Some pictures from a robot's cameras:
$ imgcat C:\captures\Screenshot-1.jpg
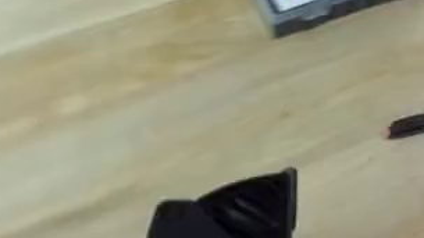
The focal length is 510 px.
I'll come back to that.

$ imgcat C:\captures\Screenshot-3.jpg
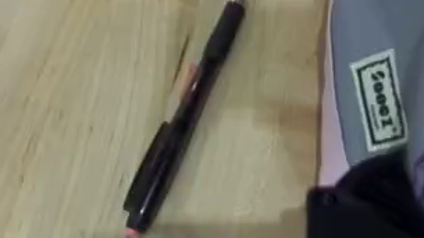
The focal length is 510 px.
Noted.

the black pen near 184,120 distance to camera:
0.256 m.
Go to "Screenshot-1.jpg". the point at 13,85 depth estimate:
0.507 m.
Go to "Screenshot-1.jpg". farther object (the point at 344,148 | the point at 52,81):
The point at 52,81.
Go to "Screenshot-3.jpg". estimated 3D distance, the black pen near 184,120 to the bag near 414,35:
0.121 m.
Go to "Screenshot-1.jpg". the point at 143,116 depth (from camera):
0.473 m.
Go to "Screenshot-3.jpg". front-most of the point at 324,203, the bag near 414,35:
The point at 324,203.
